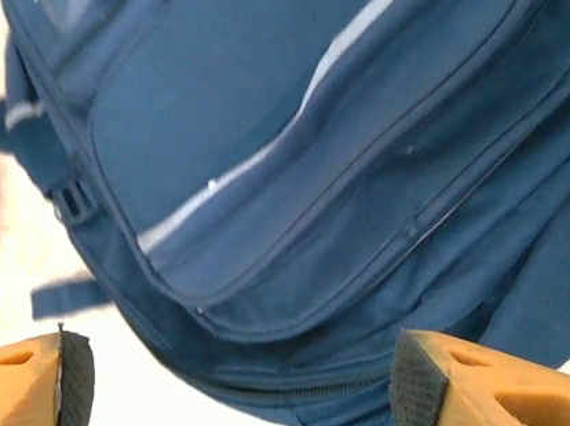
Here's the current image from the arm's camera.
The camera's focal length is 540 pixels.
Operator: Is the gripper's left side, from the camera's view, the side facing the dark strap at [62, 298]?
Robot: Yes.
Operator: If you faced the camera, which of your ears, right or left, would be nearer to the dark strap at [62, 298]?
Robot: Right.
